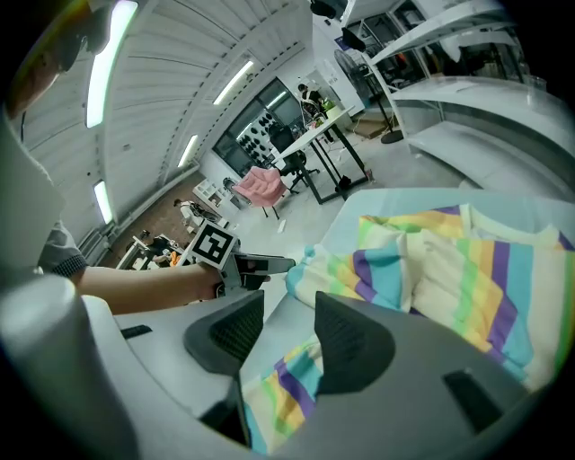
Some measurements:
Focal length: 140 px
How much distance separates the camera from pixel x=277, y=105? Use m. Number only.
3.51
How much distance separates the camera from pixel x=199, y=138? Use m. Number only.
3.67
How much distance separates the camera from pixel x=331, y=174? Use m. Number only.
1.08
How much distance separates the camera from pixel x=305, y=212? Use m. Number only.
1.78
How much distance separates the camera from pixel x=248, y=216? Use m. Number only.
3.62
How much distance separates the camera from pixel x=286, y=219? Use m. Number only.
2.01
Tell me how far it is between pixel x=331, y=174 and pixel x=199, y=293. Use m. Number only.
1.17
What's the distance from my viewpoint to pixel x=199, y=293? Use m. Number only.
0.21
